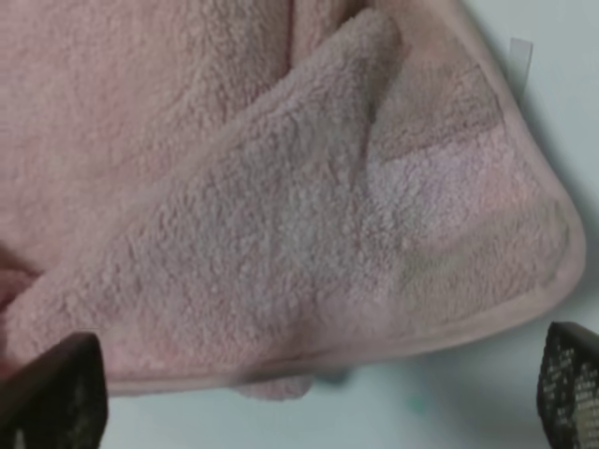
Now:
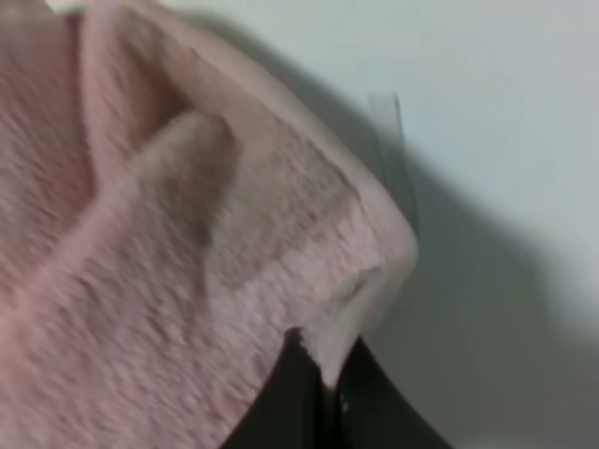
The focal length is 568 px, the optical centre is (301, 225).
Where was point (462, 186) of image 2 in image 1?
[566, 127]
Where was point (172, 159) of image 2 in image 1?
[362, 42]
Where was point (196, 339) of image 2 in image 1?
[352, 189]
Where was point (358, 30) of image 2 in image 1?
out of view
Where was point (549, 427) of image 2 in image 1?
[570, 320]
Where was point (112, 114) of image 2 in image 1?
out of view
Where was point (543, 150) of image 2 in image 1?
out of view
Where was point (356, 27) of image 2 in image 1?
out of view
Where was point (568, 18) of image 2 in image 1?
out of view
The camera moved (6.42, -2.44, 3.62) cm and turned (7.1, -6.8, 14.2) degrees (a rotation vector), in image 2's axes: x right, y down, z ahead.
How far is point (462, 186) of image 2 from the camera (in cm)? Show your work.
In image 1: (566, 127)
Lens distortion: small
Without the rotation = (566, 127) rotated by (-7.1, 6.8, -14.2) degrees = (620, 121)
Parallax in x = 620 - 462 = 158 px
Pixels from centre = 620 - 301 = 319 px
Depth = (focal length × move right - pixels from centre × move ahead) / parallax = (568 × 6.42 - 319 × 3.62) / 158 = (3646.56 - 1154.78) / 158 = 2491.78 / 158 = 15.8 cm
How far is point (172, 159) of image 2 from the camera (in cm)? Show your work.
In image 1: (362, 42)
Lens distortion: small
Without the rotation = (362, 42) rotated by (-7.1, 6.8, -14.2) degrees = (390, 97)
Parallax in x = 390 - 172 = 218 px
Pixels from centre = 390 - 301 = 89 px
Depth = (focal length × move right - pixels from centre × move ahead) / parallax = (568 × 6.42 - 89 × 3.62) / 218 = (3646.56 - 322.18) / 218 = 3324.38 / 218 = 15.2 cm
